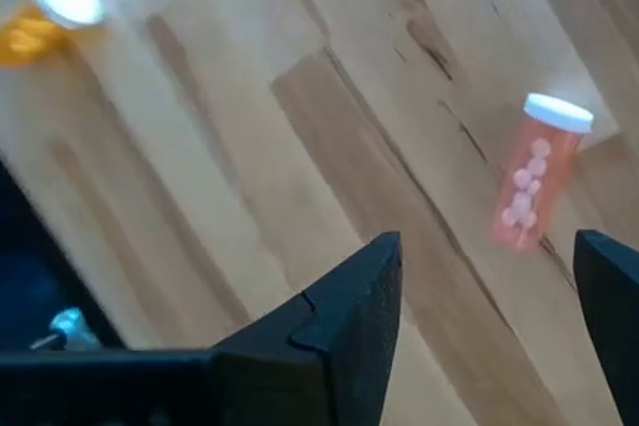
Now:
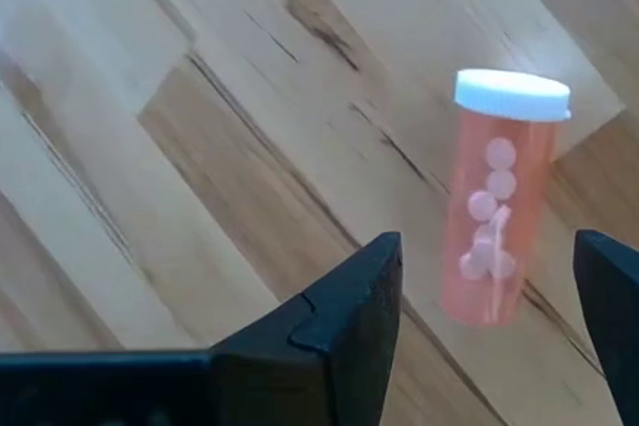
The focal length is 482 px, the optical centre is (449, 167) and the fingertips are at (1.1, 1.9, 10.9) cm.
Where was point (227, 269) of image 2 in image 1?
[318, 205]
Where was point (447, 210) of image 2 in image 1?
[499, 179]
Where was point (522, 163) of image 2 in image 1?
[554, 155]
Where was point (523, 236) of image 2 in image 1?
[546, 201]
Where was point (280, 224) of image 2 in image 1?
[370, 176]
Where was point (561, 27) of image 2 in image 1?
[587, 72]
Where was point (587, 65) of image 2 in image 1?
[599, 98]
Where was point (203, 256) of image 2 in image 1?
[300, 191]
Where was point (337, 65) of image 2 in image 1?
[437, 74]
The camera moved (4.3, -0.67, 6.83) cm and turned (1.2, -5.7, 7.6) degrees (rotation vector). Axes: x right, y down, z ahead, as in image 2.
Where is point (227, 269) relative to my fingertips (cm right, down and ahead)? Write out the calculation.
In image 1: (318, 205)
Lens distortion: small
Without the rotation = (318, 205) rotated by (-1.2, 5.7, -7.6) degrees = (375, 228)
Parallax in x = 375 - 227 = 148 px
Pixels from centre = 375 - 449 = -74 px
Depth = (focal length · move right - pixels from centre · move ahead) / parallax = (482 · 4.3 - (-74) · 6.83) / 148 = (2072.6 - (-505.42)) / 148 = 2578.02 / 148 = 17.4 cm
Right of the camera = (x - centre x) · depth / focal length = (227 - 449) · 17.4 / 482 = -8.0 cm
Down from the camera = (y - centre y) · depth / focal length = (269 - 167) · 17.4 / 482 = 3.7 cm
From the fingertips = (right, down, depth) - fingertips = (-8.0, 3.7, 17.4) - (1.1, 1.9, 10.9) = (-9.1, 1.8, 6.5) cm
Between the fingers? no
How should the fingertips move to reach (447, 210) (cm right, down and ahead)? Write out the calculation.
In image 1: (499, 179)
Lens distortion: small
Without the rotation = (499, 179) rotated by (-1.2, 5.7, -7.6) degrees = (550, 179)
Parallax in x = 550 - 447 = 103 px
Pixels from centre = 550 - 449 = 101 px
Depth = (focal length · move right - pixels from centre · move ahead) / parallax = (482 · 4.3 - 101 · 6.83) / 103 = (2072.6 - 689.83) / 103 = 1382.77 / 103 = 13.4 cm
Right of the camera = (x - centre x) · depth / focal length = (447 - 449) · 13.4 / 482 = -0.1 cm
Down from the camera = (y - centre y) · depth / focal length = (210 - 167) · 13.4 / 482 = 1.2 cm
From the fingertips = (right, down, depth) - fingertips = (-0.1, 1.2, 13.4) - (1.1, 1.9, 10.9) = (-1.2, -0.7, 2.5) cm
Between the fingers? no
